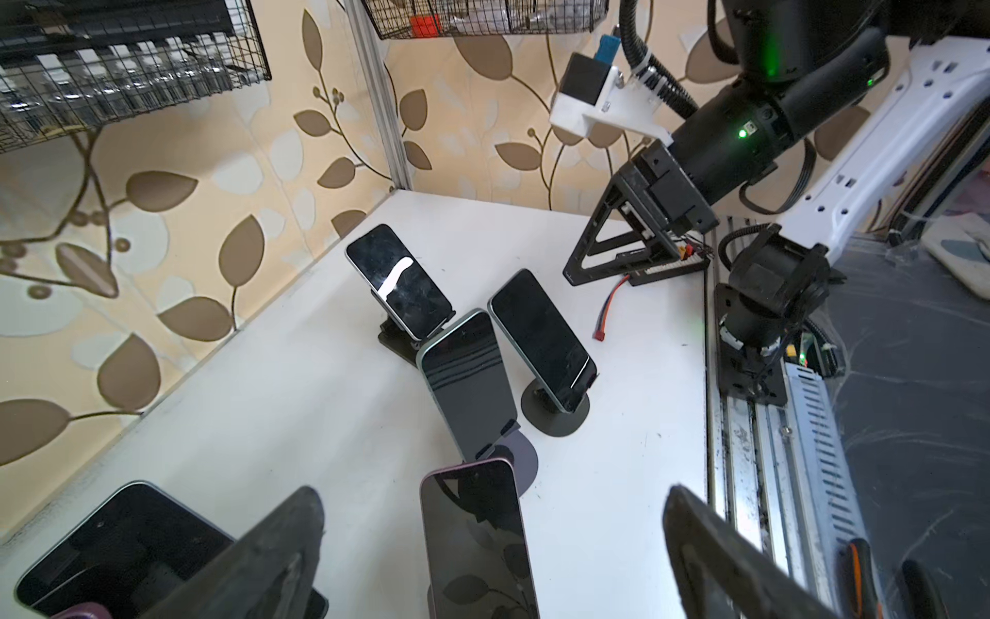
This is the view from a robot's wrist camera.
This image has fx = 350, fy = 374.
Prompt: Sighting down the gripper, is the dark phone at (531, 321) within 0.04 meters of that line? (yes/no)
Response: No.

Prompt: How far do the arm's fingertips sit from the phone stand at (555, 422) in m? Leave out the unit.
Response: 0.343

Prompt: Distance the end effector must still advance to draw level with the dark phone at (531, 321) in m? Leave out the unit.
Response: 0.258

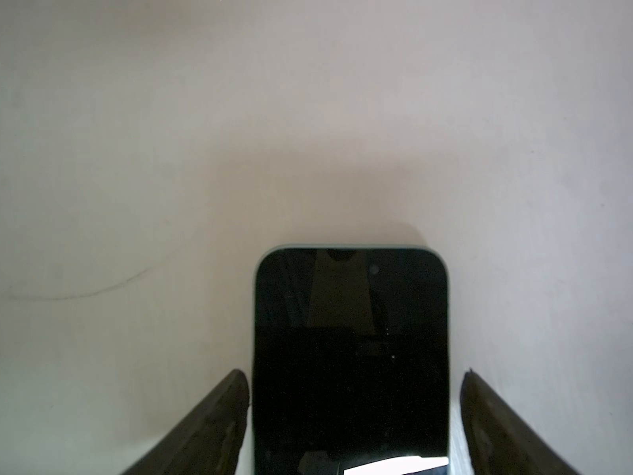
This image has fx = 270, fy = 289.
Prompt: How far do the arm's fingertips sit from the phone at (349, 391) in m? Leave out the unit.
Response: 0.006

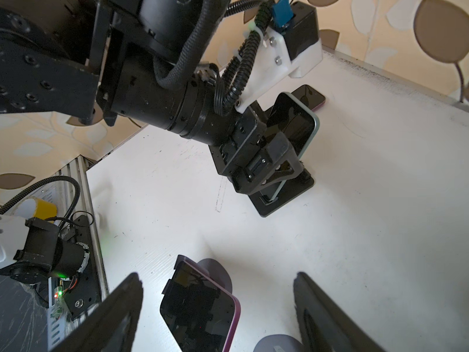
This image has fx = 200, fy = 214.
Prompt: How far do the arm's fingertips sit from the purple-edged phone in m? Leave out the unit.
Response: 0.161

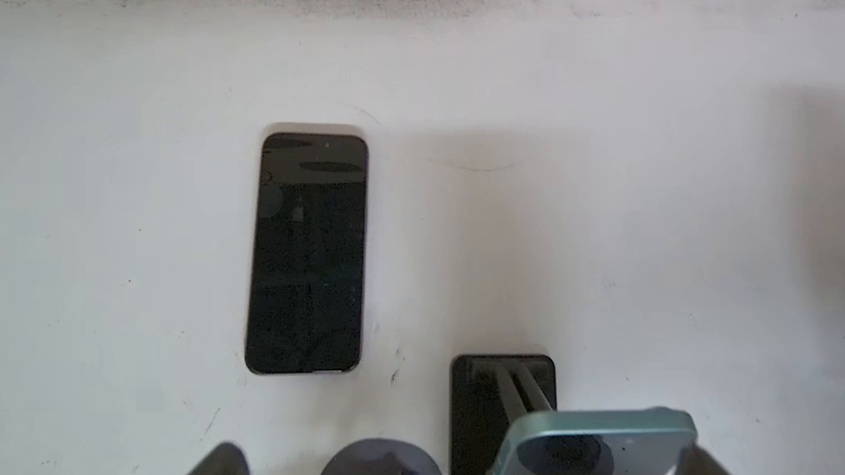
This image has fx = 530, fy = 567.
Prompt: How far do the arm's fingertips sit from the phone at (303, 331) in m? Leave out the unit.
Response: 0.261

